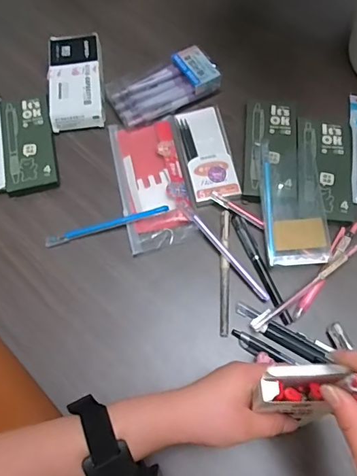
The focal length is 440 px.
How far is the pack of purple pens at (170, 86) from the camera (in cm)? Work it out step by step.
Opposite edges: (115, 112), (215, 64)
Physical size ~ 15.3 cm
Apparent size = sqrt((215 - 115)**2 + (112 - 64)**2) = 111 px
Distance from the camera = focal length * physical size / apparent size = 440 * 15.3 / 111 = 60.6 cm
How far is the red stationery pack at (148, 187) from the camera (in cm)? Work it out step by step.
Opposite edges: (140, 127), (165, 247)
Physical size ~ 15.6 cm
Apparent size = sqrt((165 - 140)**2 + (247 - 127)**2) = 123 px
Distance from the camera = focal length * physical size / apparent size = 440 * 15.6 / 123 = 55.8 cm
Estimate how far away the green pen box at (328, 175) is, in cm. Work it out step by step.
Opposite edges: (323, 119), (328, 220)
Physical size ~ 12.7 cm
Apparent size = sqrt((328 - 323)**2 + (220 - 119)**2) = 101 px
Distance from the camera = focal length * physical size / apparent size = 440 * 12.7 / 101 = 55.3 cm
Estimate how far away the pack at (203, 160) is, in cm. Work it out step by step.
Opposite edges: (200, 108), (224, 197)
Physical size ~ 12.0 cm
Apparent size = sqrt((224 - 200)**2 + (197 - 108)**2) = 92 px
Distance from the camera = focal length * physical size / apparent size = 440 * 12.0 / 92 = 57.4 cm
